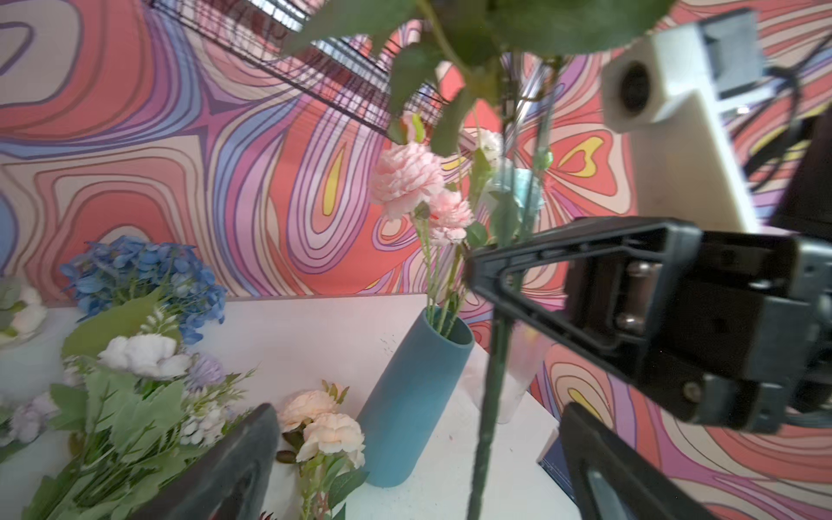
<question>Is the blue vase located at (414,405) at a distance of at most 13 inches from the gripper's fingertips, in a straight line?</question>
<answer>yes</answer>
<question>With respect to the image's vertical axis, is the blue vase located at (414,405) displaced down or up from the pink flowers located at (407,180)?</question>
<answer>down</answer>
